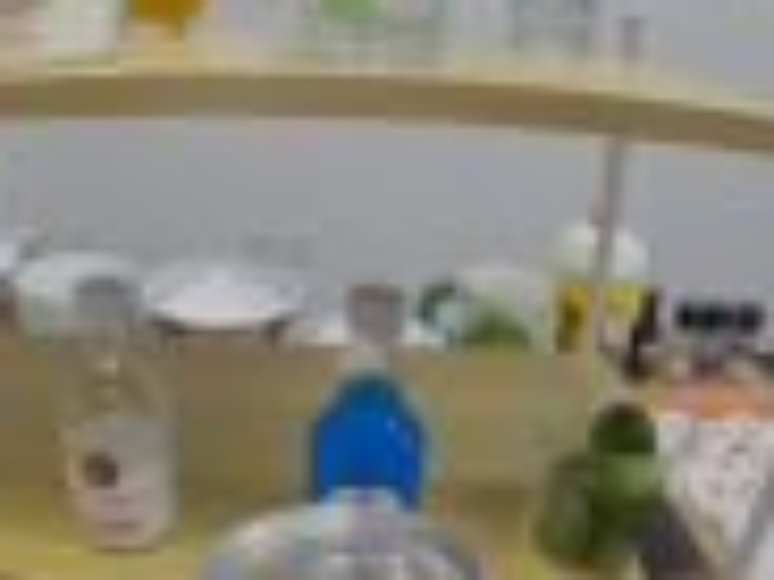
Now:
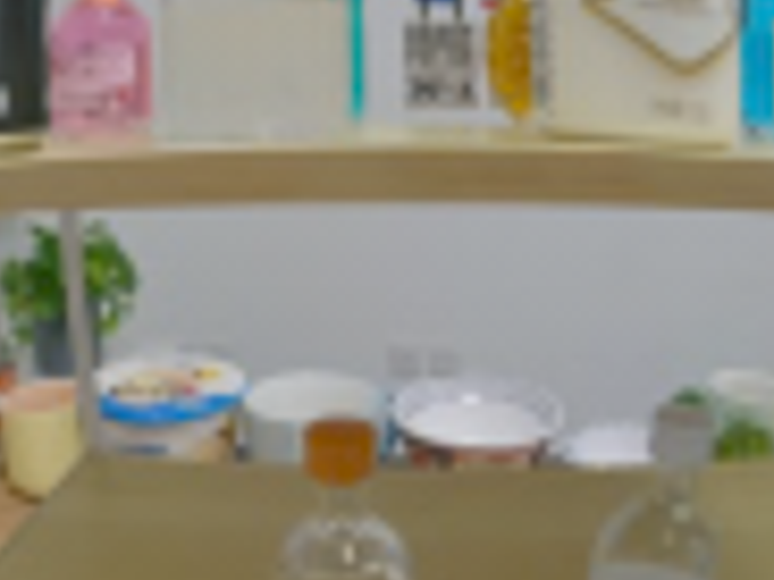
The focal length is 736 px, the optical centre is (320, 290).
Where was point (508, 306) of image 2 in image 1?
[364, 197]
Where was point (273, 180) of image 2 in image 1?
out of view
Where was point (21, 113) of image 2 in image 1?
out of view
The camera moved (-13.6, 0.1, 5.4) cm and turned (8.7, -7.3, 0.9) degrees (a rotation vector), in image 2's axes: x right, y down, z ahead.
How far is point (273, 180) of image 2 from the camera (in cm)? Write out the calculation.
Same point in image 1: out of view, so can't triangulate
Estimated depth: about 14.0 cm
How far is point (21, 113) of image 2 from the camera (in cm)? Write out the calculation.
Same point in image 1: out of view, so can't triangulate
Estimated depth: about 17.3 cm
